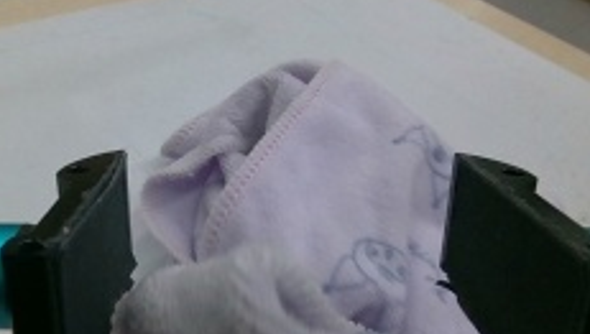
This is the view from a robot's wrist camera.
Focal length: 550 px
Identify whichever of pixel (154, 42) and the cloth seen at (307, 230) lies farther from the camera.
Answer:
pixel (154, 42)
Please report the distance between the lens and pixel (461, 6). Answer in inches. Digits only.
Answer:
20.9
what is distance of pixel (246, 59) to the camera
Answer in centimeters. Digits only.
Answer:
33.7
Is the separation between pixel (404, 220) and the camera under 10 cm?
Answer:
No
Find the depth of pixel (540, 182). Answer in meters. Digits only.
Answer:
0.316
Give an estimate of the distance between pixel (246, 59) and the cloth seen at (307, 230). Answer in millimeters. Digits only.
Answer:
204
